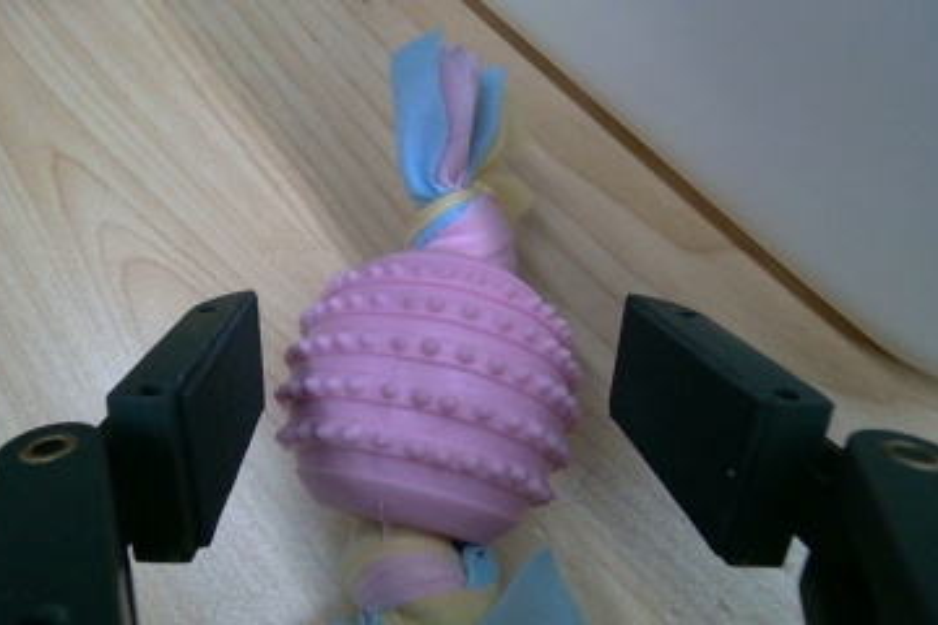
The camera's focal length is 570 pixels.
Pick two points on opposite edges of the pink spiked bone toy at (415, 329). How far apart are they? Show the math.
True size ≈ 4.5 cm
Opposite edges: (303, 329), (569, 329)
Apparent size = 569 − 303 = 266 px
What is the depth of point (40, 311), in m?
0.156
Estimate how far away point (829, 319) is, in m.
0.140
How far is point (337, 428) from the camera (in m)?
0.086
